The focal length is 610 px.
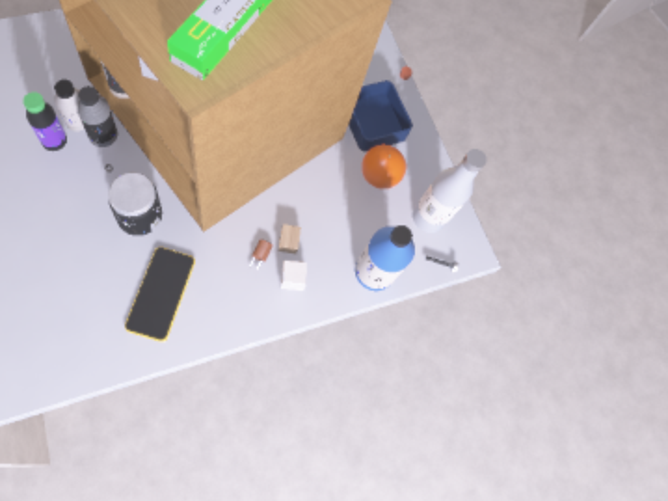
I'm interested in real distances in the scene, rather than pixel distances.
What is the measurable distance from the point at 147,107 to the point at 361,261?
1.342 feet

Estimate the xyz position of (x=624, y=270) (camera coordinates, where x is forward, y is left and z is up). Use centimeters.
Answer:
(207.7, -95.1, -6.0)

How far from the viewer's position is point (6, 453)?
4.284 feet

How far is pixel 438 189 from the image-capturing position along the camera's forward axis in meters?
0.96

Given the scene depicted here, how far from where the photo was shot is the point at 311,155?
1073mm

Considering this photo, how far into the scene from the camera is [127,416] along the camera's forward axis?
1.69 metres

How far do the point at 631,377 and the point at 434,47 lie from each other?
1.29m

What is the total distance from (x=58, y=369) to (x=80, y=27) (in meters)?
0.53

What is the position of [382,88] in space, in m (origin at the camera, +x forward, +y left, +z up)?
(1.140, -0.093, 0.310)

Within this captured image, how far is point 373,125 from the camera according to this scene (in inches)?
44.63

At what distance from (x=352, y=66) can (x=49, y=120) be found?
497 millimetres

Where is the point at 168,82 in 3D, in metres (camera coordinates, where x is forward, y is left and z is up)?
(0.679, 0.192, 0.195)

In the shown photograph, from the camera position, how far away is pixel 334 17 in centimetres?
74.6

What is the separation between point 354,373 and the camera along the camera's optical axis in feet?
5.99

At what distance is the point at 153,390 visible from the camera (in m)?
1.72

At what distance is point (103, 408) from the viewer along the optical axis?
1683mm
